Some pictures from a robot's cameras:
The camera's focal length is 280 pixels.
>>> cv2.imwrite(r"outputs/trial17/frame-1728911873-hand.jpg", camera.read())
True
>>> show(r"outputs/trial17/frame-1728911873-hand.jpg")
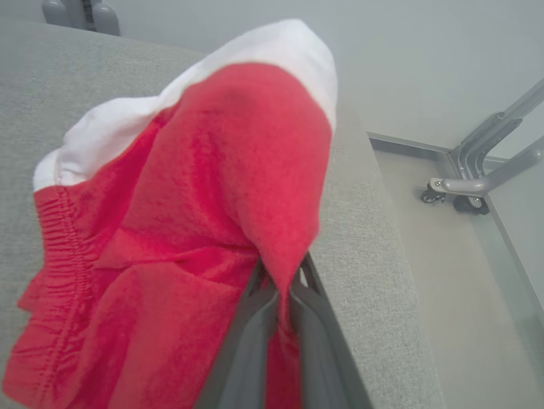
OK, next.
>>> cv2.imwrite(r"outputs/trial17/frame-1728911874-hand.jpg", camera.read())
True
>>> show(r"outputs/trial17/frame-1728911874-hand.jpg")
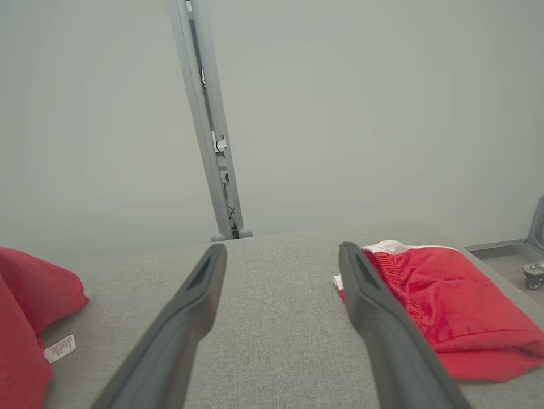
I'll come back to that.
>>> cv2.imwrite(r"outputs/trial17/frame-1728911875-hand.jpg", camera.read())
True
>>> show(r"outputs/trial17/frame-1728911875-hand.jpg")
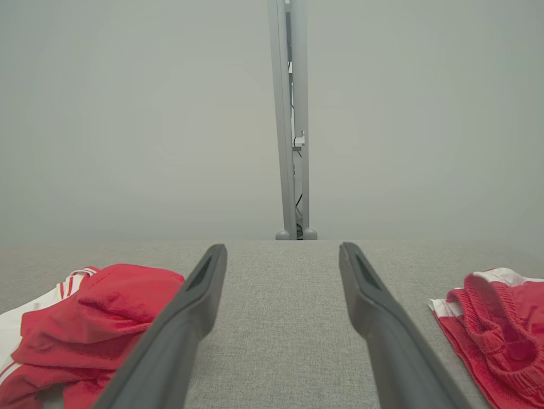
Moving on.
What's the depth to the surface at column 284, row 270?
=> 37.9 cm or so.
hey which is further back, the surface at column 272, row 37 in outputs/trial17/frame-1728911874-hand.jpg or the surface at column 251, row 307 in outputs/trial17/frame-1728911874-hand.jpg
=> I think the surface at column 272, row 37 in outputs/trial17/frame-1728911874-hand.jpg.
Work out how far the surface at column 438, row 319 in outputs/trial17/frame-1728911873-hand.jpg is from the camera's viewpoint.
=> 61.1 cm, roughly.
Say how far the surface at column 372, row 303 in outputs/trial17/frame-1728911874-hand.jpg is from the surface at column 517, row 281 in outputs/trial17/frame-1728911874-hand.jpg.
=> Roughly 105.1 cm.
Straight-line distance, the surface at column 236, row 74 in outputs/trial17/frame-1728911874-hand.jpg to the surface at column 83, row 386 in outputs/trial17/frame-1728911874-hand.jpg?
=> I get 63.1 cm.
